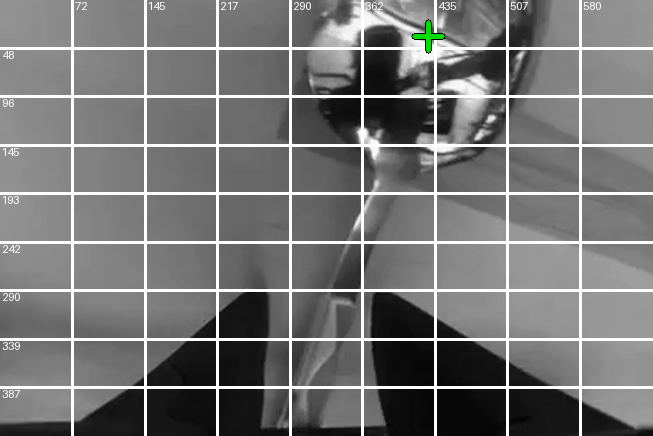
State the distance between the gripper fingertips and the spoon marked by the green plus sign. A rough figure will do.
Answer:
2 inches.
